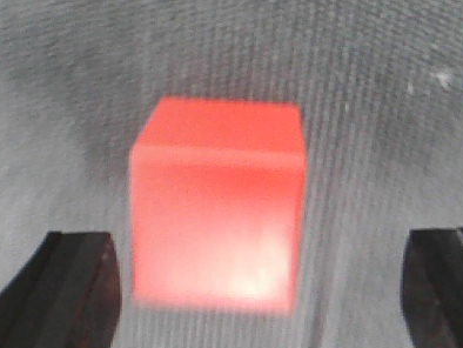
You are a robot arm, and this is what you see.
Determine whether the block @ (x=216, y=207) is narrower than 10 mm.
No.
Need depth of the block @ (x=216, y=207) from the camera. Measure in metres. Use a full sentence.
The block @ (x=216, y=207) appears at a camera distance of 0.11 m.
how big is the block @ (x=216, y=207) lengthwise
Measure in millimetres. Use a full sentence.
Based on the photo, the length of the block @ (x=216, y=207) is estimated at 44 mm.
